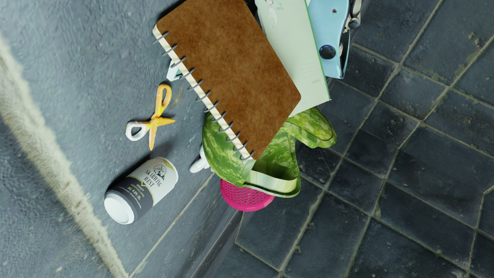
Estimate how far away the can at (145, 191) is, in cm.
57.4
